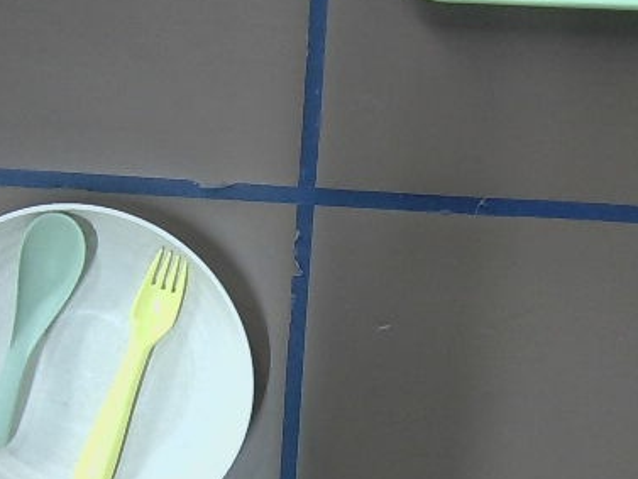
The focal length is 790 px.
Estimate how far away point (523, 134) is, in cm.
44.3
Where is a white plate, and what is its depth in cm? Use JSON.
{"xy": [195, 403], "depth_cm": 47.4}
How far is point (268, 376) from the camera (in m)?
0.473
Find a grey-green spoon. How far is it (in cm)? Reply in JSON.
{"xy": [51, 251], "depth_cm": 44.5}
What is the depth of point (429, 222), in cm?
45.3
